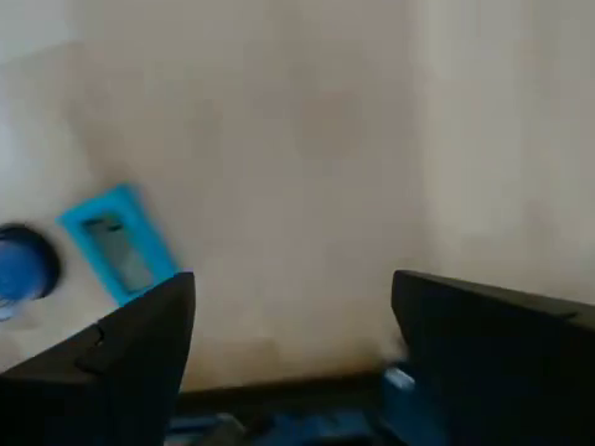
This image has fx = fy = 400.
**Question:** The surface at (374, 245) vs the surface at (522, 67), which is nearer the lens?
**Answer:** the surface at (522, 67)

**Question:** how far is the surface at (455, 285) from the teal rectangle at (117, 243) in real life
I need it in cm.
**Answer:** 16.1 cm

**Question:** Judging by depth only, is the surface at (480, 20) nearer to the viewer than the surface at (435, 359)? Return a boolean.
**Answer:** false

**Question:** How much distance separates the camera from the teal rectangle at (117, 243) (cm)?
**Answer:** 19.2 cm

**Question:** Range to the surface at (129, 292) (cm)?
**Answer:** 20.3 cm

